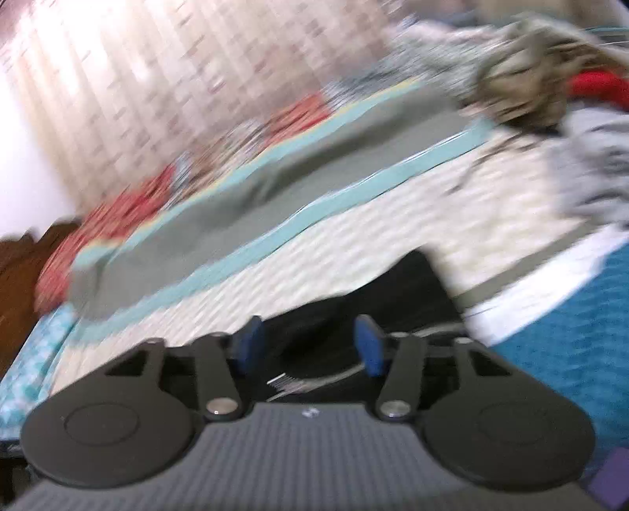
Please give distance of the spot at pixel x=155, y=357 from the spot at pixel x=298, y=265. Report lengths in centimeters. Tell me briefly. It comes to 33.5 cm.
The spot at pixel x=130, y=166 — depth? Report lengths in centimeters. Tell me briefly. About 130.3 cm.
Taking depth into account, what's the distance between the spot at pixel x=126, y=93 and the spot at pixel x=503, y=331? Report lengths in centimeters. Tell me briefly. They're about 163.1 cm apart.
